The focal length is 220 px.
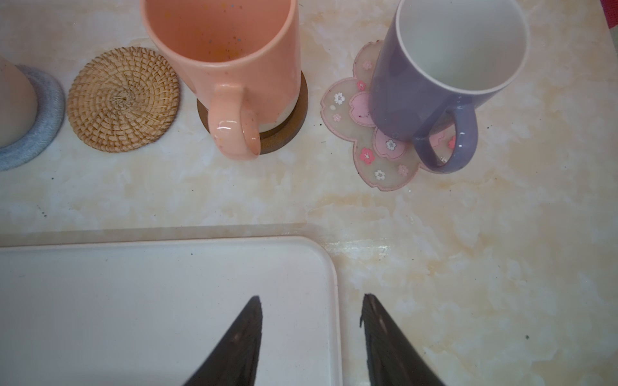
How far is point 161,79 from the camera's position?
22.3 centimetres

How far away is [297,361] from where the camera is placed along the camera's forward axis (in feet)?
0.578

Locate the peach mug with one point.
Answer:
(220, 50)

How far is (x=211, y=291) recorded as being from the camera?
7.31 inches

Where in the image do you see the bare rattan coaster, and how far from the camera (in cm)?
[124, 100], 21.8 cm

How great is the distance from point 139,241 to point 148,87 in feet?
0.473

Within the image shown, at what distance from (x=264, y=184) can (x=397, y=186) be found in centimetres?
12.8

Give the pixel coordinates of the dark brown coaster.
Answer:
(284, 137)

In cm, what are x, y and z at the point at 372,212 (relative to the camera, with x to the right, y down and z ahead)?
(5.9, 2.3, 20.6)

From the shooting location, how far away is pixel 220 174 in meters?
0.210

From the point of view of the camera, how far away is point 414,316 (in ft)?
0.613

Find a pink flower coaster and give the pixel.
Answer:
(344, 100)

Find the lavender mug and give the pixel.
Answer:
(444, 83)

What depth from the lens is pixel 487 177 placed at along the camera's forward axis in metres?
0.214

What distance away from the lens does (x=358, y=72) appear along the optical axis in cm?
23.5

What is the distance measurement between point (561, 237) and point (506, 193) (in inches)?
2.36

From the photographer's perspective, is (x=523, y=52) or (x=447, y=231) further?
(x=447, y=231)

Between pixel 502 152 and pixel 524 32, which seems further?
pixel 502 152

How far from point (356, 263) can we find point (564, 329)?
185mm

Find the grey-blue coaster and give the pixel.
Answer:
[50, 110]

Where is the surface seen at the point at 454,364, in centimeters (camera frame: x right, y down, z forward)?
(12.0, 13.8, 18.0)

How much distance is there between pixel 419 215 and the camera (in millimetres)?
205

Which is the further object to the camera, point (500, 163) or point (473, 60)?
point (500, 163)
